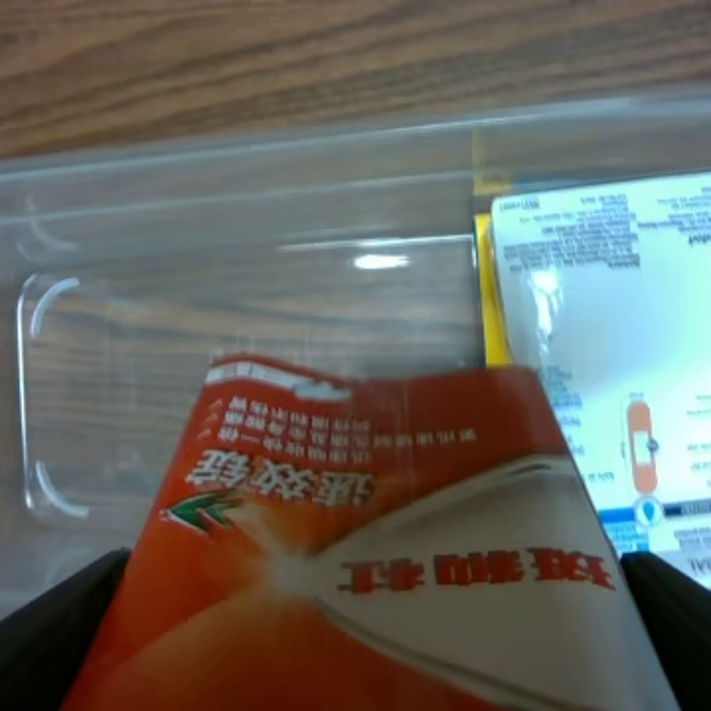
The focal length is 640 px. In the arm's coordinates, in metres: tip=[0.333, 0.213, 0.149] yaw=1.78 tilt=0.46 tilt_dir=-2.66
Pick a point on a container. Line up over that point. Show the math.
Container: at (10, 299)
Spot straight below the gripper: (370, 588)
Gap right in the image ≈ -0.184 m
Gap up in the image ≈ 0.059 m
Image right, in the arm's axes = (cos(yaw), sin(yaw)) = (cos(1.78), sin(1.78)) = (-0.208, 0.978)
Image up, in the arm's axes = (-sin(yaw), cos(yaw)) = (-0.978, -0.208)
Move = gap right · image right + gap up · image up = -0.184 · (-0.208, 0.978) + 0.059 · (-0.978, -0.208) = (-0.019, -0.192) m
Target = tip + move = (0.333, 0.213) + (-0.019, -0.192) = (0.314, 0.021) m
Distance to move = √((-0.019)² + (-0.192)²) = 0.193 m
Lined up to begin with (within 0.02 m)? 0.193 ≥ 0.02, so no
